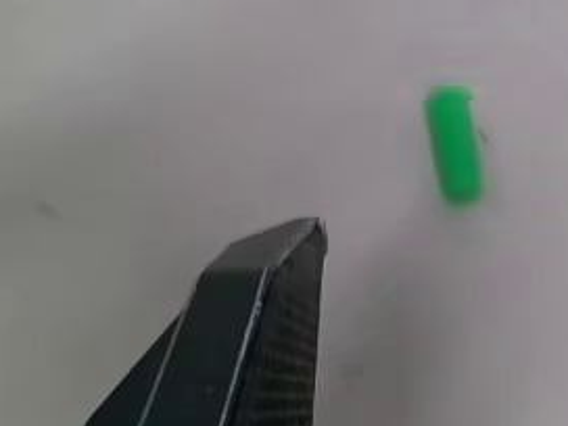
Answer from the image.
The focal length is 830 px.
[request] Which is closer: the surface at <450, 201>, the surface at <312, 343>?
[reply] The surface at <312, 343>
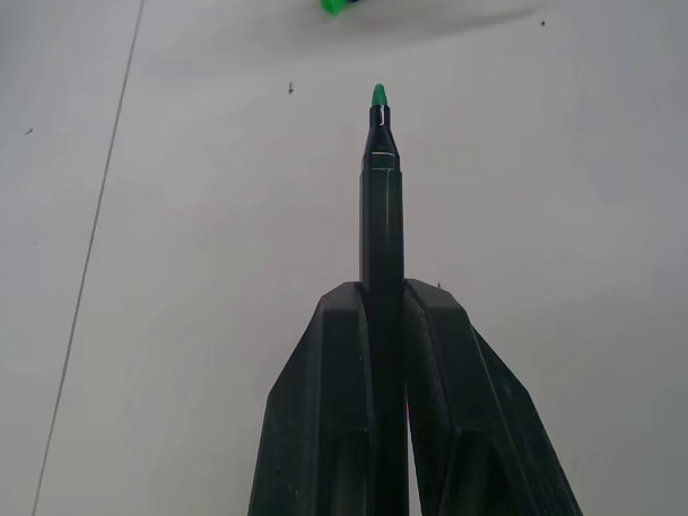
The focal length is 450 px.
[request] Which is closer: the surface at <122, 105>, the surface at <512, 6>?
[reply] The surface at <512, 6>
